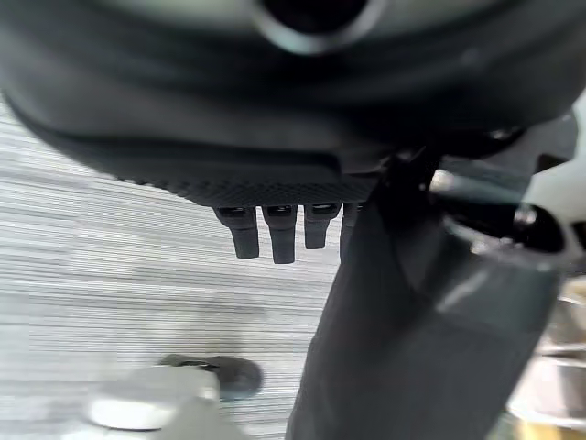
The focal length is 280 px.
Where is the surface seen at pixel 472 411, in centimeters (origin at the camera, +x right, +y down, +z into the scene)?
(3.7, 4.0, 6.1)

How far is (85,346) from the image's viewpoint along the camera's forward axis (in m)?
0.468

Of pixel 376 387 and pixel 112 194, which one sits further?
pixel 112 194

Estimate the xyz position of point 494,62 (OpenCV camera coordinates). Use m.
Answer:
(0.031, -0.027, 0.045)

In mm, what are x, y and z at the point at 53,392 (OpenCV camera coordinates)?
(-407, 261, 439)

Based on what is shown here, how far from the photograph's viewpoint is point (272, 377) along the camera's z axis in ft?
1.822

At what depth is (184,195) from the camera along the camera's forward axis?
81 millimetres

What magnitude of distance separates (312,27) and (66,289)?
0.617 metres

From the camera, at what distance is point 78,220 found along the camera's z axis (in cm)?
50.8

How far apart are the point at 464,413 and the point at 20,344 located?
640 millimetres

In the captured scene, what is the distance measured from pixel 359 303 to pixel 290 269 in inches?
21.91

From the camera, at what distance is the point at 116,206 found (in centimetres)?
53.3

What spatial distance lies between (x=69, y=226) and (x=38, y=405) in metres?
0.293

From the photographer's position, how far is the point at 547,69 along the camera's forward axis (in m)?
0.046

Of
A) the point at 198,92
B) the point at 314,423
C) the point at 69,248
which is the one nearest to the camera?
the point at 198,92

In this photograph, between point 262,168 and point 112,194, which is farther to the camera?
point 112,194

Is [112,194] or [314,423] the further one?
[112,194]

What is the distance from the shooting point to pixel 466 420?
6.3 centimetres

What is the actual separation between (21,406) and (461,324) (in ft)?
2.148

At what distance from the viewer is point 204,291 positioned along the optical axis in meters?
0.549

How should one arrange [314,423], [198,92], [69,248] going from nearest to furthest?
[198,92] < [314,423] < [69,248]

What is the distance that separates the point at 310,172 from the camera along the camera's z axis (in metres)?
0.064
